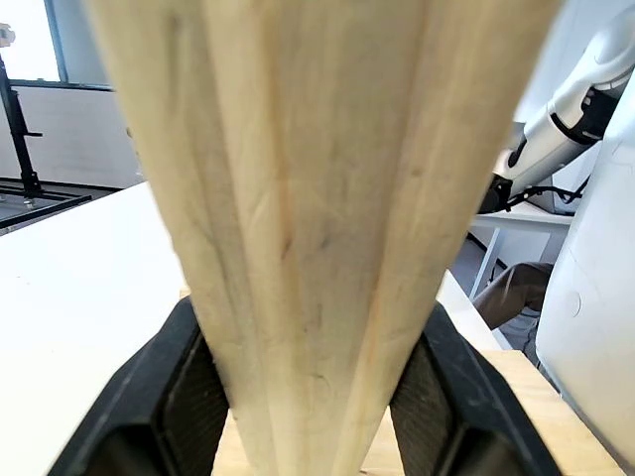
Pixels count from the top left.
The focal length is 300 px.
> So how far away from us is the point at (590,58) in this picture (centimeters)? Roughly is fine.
28 cm.
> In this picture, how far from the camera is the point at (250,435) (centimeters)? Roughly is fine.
8 cm.
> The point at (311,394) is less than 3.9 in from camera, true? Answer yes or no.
Yes.
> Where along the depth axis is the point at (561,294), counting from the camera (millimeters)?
242 mm.
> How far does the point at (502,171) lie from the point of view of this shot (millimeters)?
385 mm.
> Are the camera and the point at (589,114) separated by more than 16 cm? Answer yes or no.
Yes.
